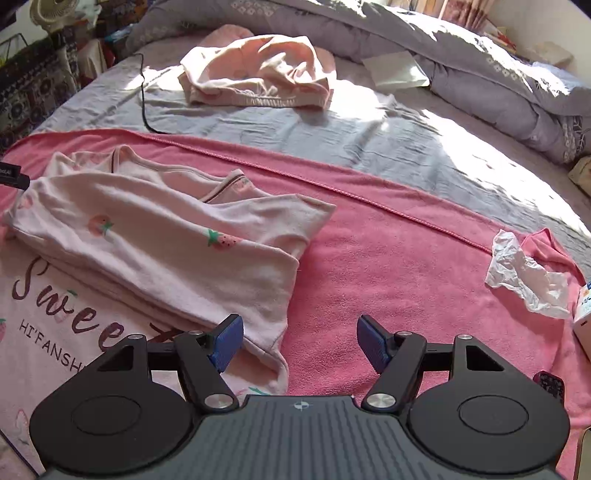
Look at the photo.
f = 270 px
Checking: how far is the crumpled white tissue seen at (524, 273) from my camera right now?
1. 24.5 inches
2. 11.9 inches
2
Could you estimate how far the pink towel seen at (388, 266) is from the camera?
1. 6.5 inches
2. 10.8 inches
2
Less than 13 inches from the camera: is that where the grey duvet seen at (480, 55) is?
1. No
2. Yes
1
From where the camera stands, is the point at (308, 371) or the point at (346, 295) closer?
1. the point at (308, 371)
2. the point at (346, 295)
1
Tell me the distance from the viewpoint to the point at (366, 258).
1. 7.4 inches
2. 10.8 inches
2
Distance from camera to the point at (419, 139): does it exceed 30 inches?
1. No
2. Yes
1
